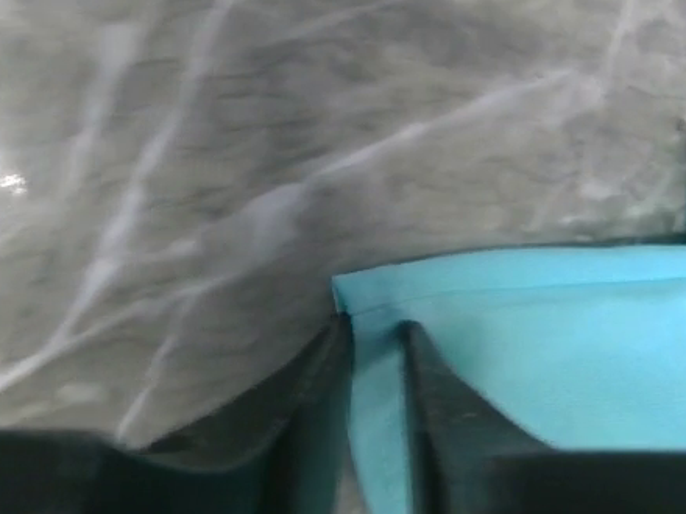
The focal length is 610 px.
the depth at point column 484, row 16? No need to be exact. 5 in.
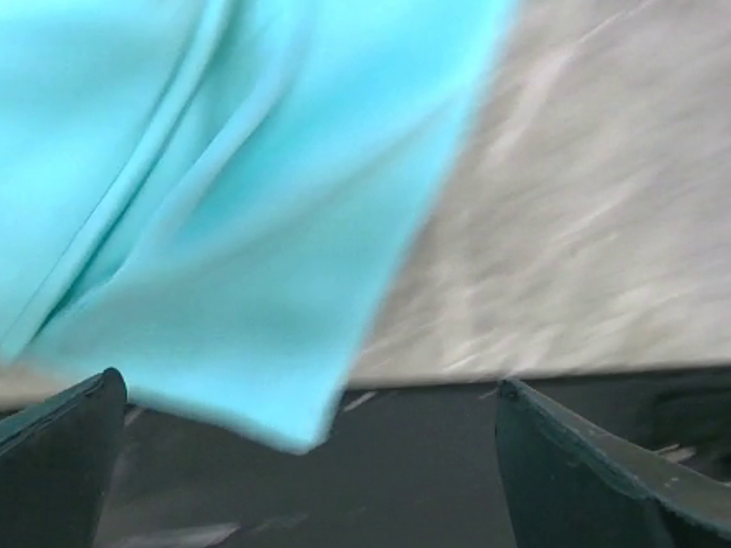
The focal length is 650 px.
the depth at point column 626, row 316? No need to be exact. 15 in.
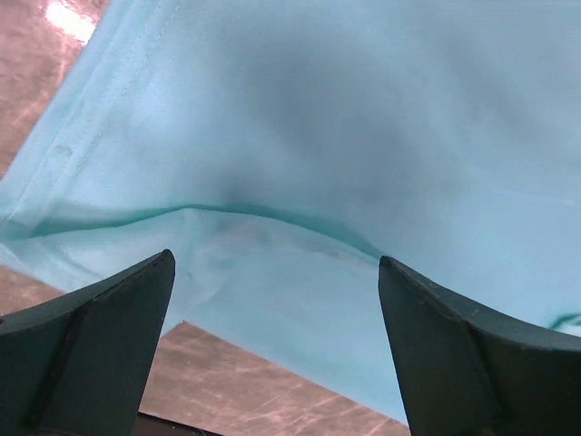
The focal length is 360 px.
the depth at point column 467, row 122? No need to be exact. 7 in.
